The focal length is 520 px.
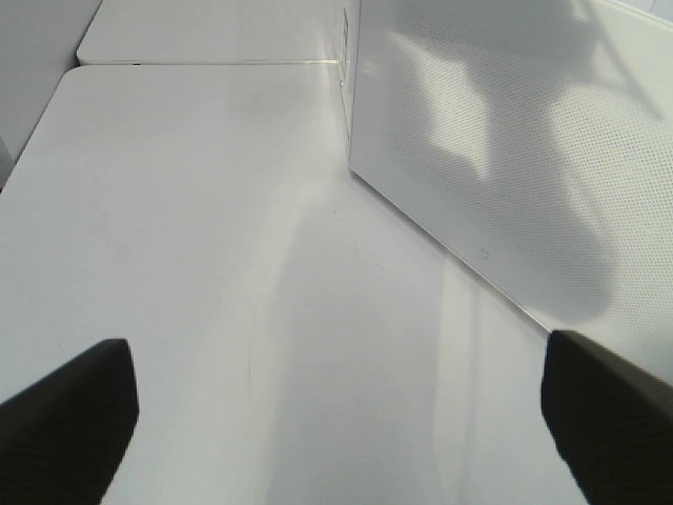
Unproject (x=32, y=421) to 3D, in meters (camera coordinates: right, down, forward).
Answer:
(-0.048, 0.030, 0.083)

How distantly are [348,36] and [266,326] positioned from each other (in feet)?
0.954

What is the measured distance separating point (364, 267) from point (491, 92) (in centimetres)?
18.7

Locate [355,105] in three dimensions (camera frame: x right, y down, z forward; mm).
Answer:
(20, -115, 483)

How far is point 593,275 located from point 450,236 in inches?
5.31

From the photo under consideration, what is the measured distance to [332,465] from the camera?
348 mm

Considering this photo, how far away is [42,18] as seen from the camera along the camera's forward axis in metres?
0.606

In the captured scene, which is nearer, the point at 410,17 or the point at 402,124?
the point at 410,17

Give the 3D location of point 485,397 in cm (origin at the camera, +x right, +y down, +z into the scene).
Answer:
(11.1, 12.3, 38.4)

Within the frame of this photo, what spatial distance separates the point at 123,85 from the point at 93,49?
100 mm

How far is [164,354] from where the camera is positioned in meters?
0.400

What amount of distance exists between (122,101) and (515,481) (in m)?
0.563

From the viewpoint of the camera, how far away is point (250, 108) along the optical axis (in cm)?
62.0

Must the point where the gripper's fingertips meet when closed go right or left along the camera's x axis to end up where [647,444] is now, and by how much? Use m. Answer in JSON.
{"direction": "right", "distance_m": 0.051}

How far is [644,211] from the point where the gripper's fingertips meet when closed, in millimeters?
260

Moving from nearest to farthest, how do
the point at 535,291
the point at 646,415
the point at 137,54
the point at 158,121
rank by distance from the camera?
the point at 646,415 < the point at 535,291 < the point at 158,121 < the point at 137,54

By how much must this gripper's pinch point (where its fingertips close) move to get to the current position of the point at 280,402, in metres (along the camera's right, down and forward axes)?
(-0.039, 0.093, 0.256)

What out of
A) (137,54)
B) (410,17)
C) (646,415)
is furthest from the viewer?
(137,54)

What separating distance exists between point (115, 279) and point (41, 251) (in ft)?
0.256

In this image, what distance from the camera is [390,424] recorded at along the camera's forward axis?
0.368m

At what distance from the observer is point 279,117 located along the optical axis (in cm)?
61.1

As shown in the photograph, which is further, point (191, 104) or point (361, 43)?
point (191, 104)

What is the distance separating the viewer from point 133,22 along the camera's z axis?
75.0 centimetres

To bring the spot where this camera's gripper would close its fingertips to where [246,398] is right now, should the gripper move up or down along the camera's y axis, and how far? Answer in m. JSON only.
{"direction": "down", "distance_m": 0.091}

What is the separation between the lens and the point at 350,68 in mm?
470

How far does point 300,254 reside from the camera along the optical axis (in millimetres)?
472

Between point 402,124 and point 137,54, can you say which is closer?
point 402,124
